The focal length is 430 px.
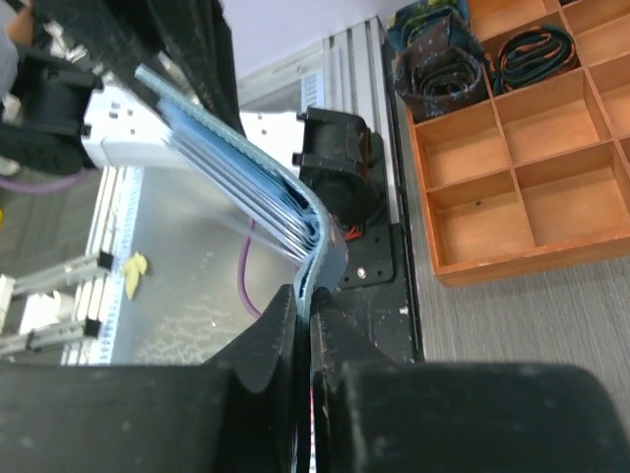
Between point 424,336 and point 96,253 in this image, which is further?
point 96,253

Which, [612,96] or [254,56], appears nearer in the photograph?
[612,96]

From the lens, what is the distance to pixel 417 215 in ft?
1.581

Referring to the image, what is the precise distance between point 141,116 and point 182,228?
31.4 centimetres

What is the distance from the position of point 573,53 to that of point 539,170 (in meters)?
0.111

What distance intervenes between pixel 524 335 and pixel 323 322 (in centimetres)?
34.4

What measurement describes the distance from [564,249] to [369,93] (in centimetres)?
33.8

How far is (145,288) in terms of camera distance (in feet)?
2.149

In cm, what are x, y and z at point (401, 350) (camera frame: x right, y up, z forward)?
(8.7, -11.5, 43.1)

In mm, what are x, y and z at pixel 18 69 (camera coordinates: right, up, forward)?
(-251, 141, 355)

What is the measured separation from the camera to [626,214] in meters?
0.378

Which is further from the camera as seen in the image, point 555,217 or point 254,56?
point 254,56

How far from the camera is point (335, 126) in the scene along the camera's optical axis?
407 mm

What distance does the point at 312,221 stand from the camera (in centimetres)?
12.9

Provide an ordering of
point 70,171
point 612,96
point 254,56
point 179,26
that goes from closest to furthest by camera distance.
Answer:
point 179,26
point 70,171
point 612,96
point 254,56

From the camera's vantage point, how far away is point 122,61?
0.504ft

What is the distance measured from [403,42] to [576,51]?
18.5 centimetres

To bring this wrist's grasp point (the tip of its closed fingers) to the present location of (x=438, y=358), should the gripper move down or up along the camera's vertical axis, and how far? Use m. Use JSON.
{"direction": "down", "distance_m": 0.098}

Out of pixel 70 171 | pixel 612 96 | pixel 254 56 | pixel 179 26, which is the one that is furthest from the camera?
pixel 254 56

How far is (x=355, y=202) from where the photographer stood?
0.444 m

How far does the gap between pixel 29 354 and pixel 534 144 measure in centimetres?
84.1

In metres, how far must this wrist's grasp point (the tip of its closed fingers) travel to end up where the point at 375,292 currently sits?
0.329

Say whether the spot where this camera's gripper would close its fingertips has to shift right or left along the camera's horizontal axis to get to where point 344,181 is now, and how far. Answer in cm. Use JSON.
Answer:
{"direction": "right", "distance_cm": 3.1}

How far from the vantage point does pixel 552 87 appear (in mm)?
419

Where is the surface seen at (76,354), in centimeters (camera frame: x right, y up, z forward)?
(-38.5, -19.0, 67.5)

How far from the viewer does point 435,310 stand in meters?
0.431

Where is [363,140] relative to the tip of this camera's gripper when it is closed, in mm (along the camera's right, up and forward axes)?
(52, 113, 267)
